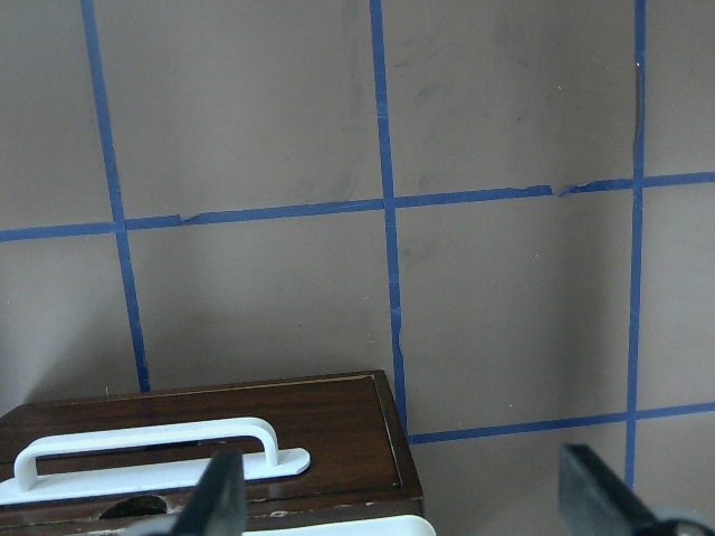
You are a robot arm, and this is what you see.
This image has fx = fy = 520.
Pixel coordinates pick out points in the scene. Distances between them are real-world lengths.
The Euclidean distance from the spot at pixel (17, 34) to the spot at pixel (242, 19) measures 19.0 cm.
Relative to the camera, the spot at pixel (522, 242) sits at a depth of 49.7 cm.
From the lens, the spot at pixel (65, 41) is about 43.7 cm away.
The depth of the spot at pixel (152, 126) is 45.4 cm.
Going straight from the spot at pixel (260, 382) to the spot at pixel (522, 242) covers 28.5 cm.
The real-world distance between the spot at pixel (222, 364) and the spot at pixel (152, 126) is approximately 22.8 cm.
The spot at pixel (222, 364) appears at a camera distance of 49.7 cm.
